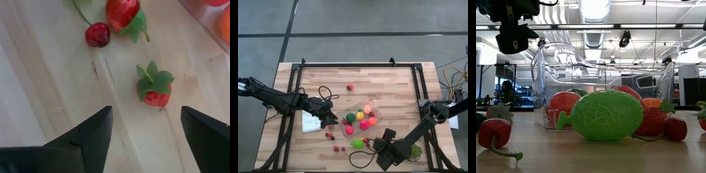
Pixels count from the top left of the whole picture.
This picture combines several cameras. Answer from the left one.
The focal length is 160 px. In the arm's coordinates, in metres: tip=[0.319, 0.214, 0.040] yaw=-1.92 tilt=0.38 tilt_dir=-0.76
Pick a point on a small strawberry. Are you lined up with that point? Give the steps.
Small strawberry: pixel (155, 91)
Going straight down, the gripper lands at: (139, 103)
Error right in the image ~ 0.008 m
Error up in the image ~ 0.014 m
Image right, in the arm's axes = (cos(yaw), sin(yaw)) = (cos(-1.92), sin(-1.92)) = (-0.342, -0.940)
Image up, in the arm's axes = (-sin(yaw), cos(yaw)) = (0.940, -0.342)
Move = error right * image right + error up * image up = 0.008 * (-0.342, -0.940) + 0.014 * (0.940, -0.342) = (0.010, -0.012) m
Goal = tip + move = (0.319, 0.214) + (0.010, -0.012) = (0.329, 0.202) m
Distance to move = sqrt(0.010**2 + (-0.012)**2) = 0.016 m
Lined up (within 0.02 m)? 0.016 < 0.02, so yes
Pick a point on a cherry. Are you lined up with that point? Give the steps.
Cherry: pixel (98, 35)
Going straight down, the gripper lands at: (139, 103)
Error right in the image ~ -0.039 m
Error up in the image ~ 0.060 m
Image right, in the arm's axes = (cos(yaw), sin(yaw)) = (cos(-1.92), sin(-1.92)) = (-0.342, -0.940)
Image up, in the arm's axes = (-sin(yaw), cos(yaw)) = (0.940, -0.342)
Move = error right * image right + error up * image up = -0.039 * (-0.342, -0.940) + 0.060 * (0.940, -0.342) = (0.070, 0.016) m
Goal = tip + move = (0.319, 0.214) + (0.070, 0.016) = (0.389, 0.230) m
Distance to move = sqrt(0.070**2 + 0.016**2) = 0.072 m
Lined up (within 0.02 m)? 0.072 >= 0.02, so no
